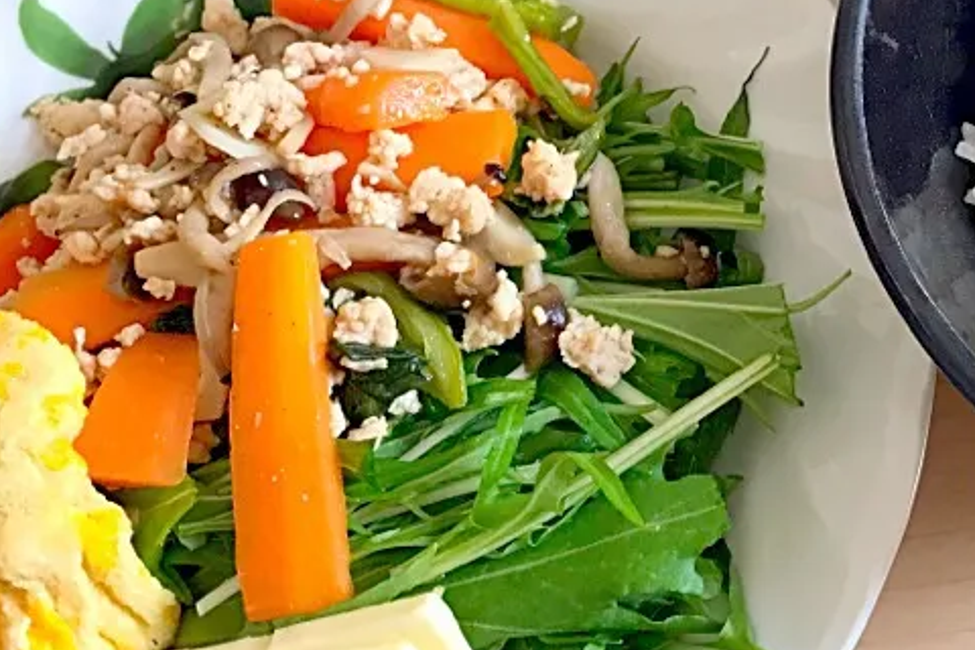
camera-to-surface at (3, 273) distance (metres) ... 0.456
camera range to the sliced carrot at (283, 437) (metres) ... 0.418
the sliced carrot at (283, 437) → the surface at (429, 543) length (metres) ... 0.030
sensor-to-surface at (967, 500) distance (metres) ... 0.436
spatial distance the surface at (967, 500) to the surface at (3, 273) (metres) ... 0.177
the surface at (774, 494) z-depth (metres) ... 0.427
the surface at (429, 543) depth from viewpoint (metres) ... 0.423
